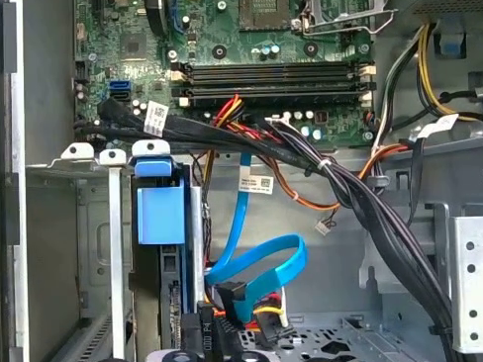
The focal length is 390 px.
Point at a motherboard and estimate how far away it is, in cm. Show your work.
Position in the image: (189, 24)
Edge pixels: (75, 44), (371, 44)
Size in the image = 371 − 75 = 296 px
Actual size ≈ 24.3 cm
Depth = focal length × actual size / size in the image = 390 × 24.3 / 296 = 32.0 cm
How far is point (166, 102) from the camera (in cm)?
32.1
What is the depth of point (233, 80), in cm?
31.3
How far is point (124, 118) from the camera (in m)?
0.262
